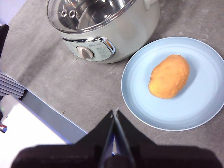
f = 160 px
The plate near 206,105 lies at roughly 29 cm from the camera.
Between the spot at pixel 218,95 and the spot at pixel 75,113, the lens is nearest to the spot at pixel 218,95.
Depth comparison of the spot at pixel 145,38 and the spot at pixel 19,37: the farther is the spot at pixel 19,37.
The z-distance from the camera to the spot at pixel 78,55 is 36 cm.
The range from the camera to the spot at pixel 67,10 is 40 cm.
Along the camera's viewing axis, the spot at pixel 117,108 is 35 cm out.
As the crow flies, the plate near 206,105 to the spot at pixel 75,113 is 28 cm.
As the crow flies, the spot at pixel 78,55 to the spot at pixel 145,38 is 16 cm.
